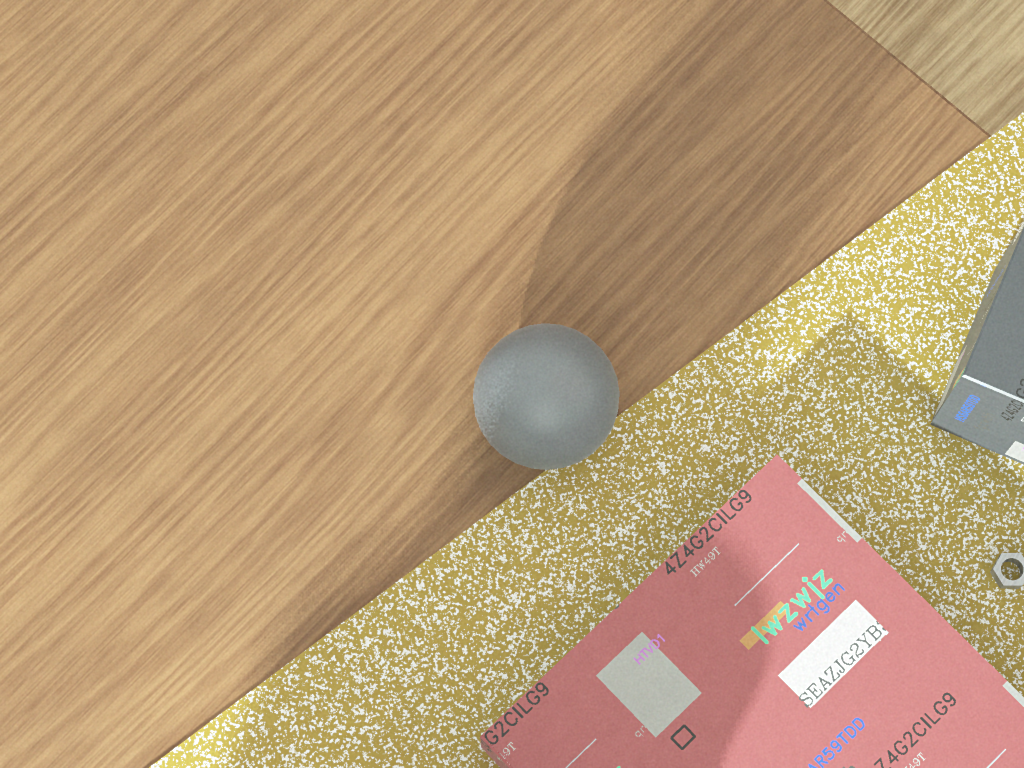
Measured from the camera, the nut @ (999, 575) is 35.3 inches away.
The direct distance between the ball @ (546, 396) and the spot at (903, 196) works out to 7.4 inches.
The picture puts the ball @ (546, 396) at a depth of 34.1 inches.
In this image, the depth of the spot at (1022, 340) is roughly 33.8 inches.
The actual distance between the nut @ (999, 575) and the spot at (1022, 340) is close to 3.9 inches.
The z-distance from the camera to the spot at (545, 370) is 34.2 inches.
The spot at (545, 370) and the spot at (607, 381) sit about 1.0 inches from each other.
